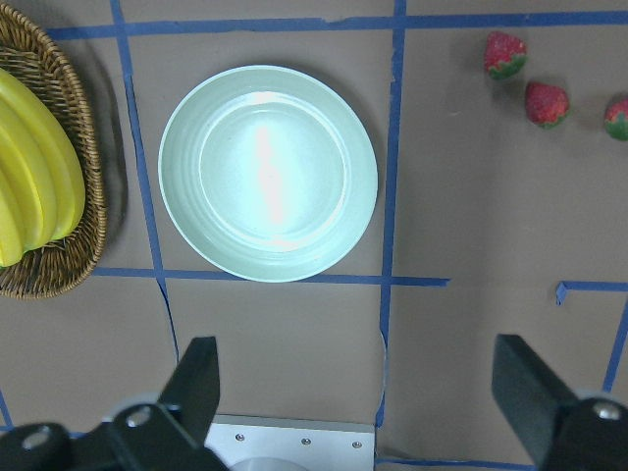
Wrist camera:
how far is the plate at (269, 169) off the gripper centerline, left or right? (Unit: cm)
6.5 to the left
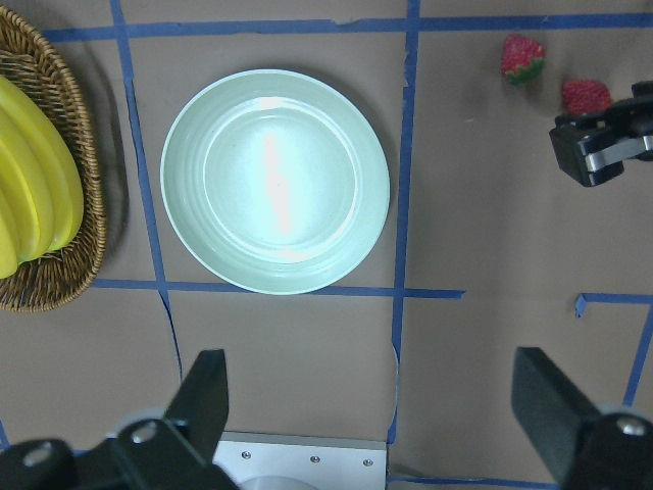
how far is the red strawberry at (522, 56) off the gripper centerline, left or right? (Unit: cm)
12.1 to the right
